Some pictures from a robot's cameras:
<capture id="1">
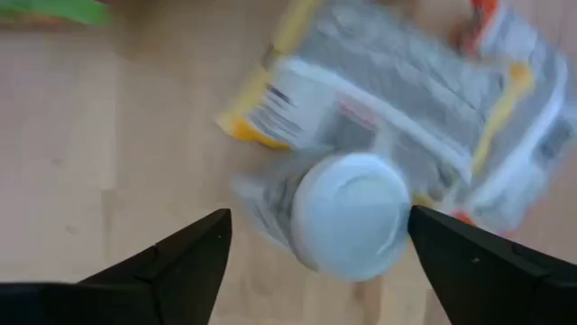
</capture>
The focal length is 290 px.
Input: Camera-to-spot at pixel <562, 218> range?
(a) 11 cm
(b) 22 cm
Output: (b) 22 cm
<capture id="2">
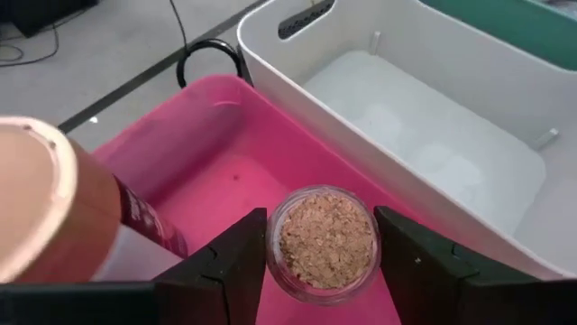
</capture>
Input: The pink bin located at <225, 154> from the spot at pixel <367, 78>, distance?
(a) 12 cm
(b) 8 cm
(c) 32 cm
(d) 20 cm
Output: (a) 12 cm
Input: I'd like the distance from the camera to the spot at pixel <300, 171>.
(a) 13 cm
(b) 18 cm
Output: (b) 18 cm
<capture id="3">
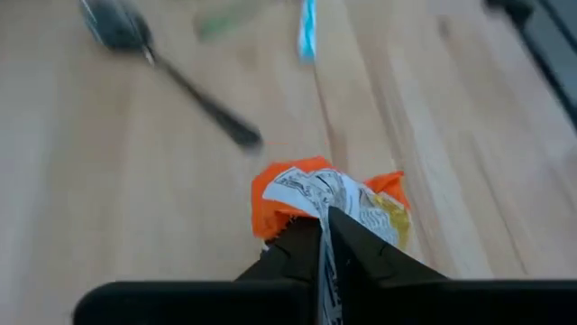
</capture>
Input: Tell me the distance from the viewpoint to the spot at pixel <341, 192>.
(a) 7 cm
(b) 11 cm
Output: (b) 11 cm
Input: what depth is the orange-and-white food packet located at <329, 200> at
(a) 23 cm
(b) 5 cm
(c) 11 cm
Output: (c) 11 cm
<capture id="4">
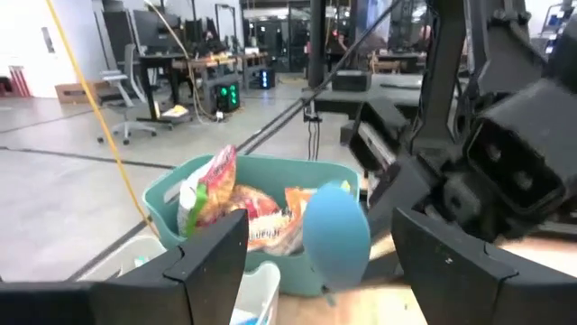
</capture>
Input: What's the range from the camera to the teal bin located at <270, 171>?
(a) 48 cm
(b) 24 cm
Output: (a) 48 cm
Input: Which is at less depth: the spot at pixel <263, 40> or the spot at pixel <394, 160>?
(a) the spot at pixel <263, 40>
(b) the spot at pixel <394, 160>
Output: (b) the spot at pixel <394, 160>
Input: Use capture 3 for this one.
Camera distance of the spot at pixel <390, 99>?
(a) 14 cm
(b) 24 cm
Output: (b) 24 cm
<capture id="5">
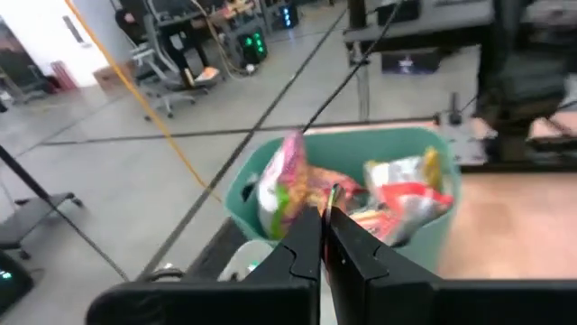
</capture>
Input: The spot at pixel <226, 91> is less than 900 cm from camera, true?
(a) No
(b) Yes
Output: (b) Yes
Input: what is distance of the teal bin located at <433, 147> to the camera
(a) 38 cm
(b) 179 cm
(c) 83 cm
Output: (a) 38 cm
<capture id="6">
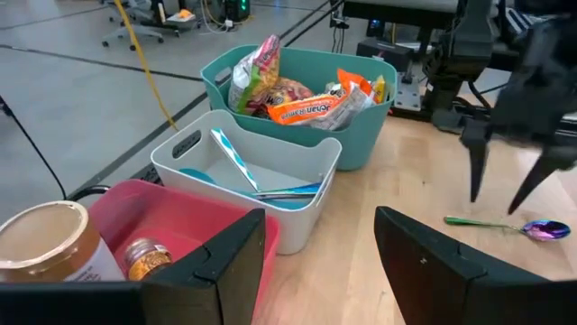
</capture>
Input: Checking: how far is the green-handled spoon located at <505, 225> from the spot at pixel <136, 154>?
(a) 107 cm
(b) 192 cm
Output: (b) 192 cm
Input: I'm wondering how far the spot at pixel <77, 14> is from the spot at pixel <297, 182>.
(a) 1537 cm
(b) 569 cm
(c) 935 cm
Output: (b) 569 cm
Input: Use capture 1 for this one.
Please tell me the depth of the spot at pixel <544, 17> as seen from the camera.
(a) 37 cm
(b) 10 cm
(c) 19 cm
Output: (c) 19 cm
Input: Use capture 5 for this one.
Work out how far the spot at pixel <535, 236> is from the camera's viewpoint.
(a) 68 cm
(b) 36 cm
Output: (b) 36 cm
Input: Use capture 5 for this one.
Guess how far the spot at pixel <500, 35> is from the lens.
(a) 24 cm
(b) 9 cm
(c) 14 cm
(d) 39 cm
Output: (d) 39 cm
